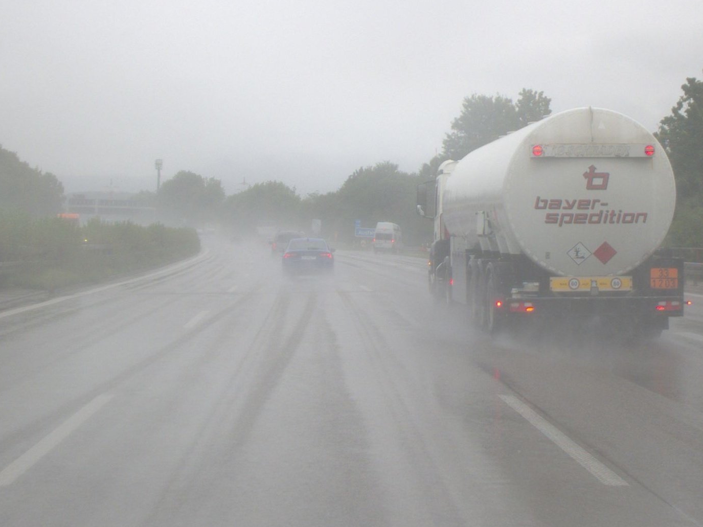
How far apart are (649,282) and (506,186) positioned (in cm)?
228

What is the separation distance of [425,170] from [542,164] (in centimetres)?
157

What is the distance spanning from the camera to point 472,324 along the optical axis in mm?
23189

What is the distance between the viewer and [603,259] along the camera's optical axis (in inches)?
914

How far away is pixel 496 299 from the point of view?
23319 millimetres

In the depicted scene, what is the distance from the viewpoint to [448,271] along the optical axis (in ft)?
76.3

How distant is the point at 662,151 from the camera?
2305 cm

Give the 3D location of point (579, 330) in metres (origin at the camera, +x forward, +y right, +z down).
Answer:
(23.21, 3.02, 0.88)

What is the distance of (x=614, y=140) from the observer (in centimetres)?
2313

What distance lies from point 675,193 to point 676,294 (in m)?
1.32

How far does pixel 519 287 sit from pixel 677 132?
9.51 feet

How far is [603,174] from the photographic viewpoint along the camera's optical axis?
23.1 meters

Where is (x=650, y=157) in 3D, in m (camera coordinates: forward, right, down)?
(23.08, 3.94, -1.39)

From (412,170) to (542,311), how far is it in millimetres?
2521

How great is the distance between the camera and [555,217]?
23160 mm

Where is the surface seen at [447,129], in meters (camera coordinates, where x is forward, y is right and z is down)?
(23.30, 1.27, -1.77)

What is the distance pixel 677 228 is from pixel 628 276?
2.93ft

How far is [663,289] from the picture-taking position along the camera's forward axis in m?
23.1
